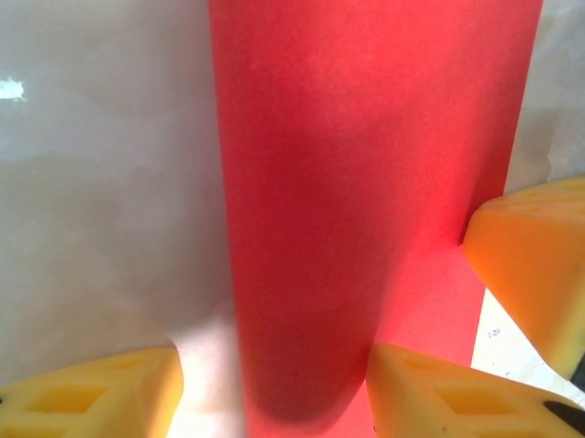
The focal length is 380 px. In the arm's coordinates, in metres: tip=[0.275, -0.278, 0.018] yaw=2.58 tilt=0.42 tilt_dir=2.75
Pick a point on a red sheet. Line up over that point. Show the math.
Red sheet: pixel (369, 99)
Where the gripper would land: (270, 359)
Gap right in the picture ≈ 0.022 m
Gap up in the picture ≈ 0.060 m
Picture right, in the arm's axes = (cos(yaw), sin(yaw)) = (cos(2.58), sin(2.58)) = (-0.846, 0.533)
Picture up, in the arm's axes = (-sin(yaw), cos(yaw)) = (-0.533, -0.846)
Move = gap right × picture right + gap up × picture up = 0.022 × (-0.846, 0.533) + 0.060 × (-0.533, -0.846) = (-0.051, -0.039) m
New position = tip + move = (0.275, -0.278) + (-0.051, -0.039) = (0.224, -0.317) m
Distance to move = √((-0.051)² + (-0.039)²) = 0.064 m
Already lined up (within 0.02 m)? 0.064 ≥ 0.02, so no
